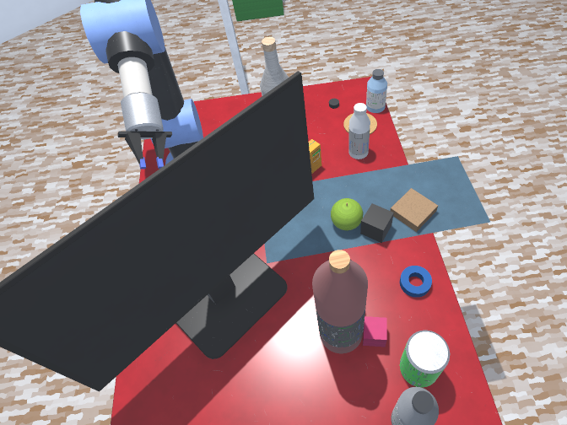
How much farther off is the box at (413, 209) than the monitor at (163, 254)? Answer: 28.9 cm
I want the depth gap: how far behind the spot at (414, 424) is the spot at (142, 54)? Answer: 12.2 cm
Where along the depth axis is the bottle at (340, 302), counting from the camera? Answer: 63.1 cm
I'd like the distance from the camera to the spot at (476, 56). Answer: 241.0 cm
